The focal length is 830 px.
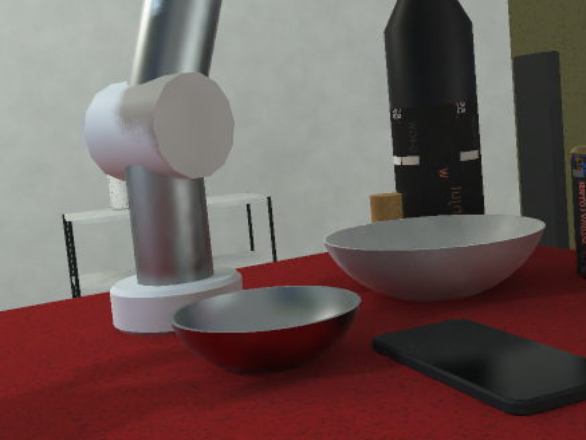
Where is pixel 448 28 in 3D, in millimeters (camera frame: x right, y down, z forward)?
(148, -182, 786)

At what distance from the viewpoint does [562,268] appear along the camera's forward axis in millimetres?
737

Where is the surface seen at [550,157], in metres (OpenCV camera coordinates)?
(0.601, -0.146, 1.927)

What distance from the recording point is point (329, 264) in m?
0.86

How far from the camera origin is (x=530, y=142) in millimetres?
1977

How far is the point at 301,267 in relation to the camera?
0.86 metres

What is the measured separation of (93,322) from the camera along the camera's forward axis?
70.0 centimetres

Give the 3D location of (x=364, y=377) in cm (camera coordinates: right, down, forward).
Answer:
(4.2, 9.3, 48.8)

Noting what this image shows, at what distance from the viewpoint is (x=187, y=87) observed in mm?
625

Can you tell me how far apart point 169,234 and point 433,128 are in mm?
296

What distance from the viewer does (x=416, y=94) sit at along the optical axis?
2.616ft

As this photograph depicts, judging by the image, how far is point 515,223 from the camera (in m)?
0.73

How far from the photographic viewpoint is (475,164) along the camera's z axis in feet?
2.67
